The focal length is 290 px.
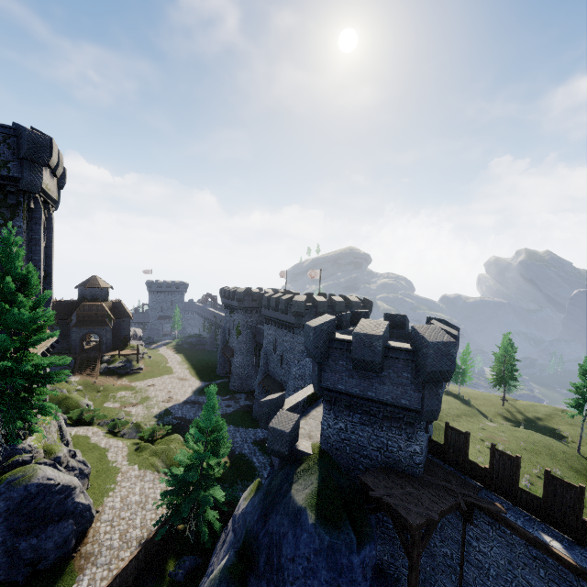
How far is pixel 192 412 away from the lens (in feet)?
135

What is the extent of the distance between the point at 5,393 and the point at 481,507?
22396 millimetres

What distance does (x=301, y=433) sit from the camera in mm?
18688

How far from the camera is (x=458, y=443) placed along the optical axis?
13.9 m

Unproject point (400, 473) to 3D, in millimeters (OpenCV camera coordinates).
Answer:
(4861, 8199, 13352)

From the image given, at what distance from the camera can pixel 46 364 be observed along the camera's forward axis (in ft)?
48.5

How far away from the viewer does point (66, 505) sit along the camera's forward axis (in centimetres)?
1745

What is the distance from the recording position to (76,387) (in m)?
43.0

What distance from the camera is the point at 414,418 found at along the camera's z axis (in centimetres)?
1291

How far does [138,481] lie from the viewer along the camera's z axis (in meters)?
23.9

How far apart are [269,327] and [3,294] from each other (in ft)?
93.6

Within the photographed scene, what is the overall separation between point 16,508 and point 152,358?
5127cm

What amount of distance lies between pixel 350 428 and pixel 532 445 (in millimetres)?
39881

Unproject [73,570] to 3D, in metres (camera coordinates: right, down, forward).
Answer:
(-13.11, 16.50, 17.52)

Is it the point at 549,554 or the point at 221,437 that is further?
the point at 221,437

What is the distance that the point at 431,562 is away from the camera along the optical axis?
45.6 ft

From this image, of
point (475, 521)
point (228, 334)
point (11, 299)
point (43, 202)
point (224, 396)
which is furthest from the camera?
point (228, 334)

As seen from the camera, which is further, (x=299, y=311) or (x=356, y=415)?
(x=299, y=311)

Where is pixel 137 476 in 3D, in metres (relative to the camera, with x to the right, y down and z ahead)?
(-13.01, 15.23, 24.42)

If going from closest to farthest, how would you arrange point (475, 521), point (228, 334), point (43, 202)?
point (475, 521), point (43, 202), point (228, 334)

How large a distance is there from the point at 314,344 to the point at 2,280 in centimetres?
1570

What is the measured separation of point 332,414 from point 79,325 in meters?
54.3

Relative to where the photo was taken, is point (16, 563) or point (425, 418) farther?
point (16, 563)
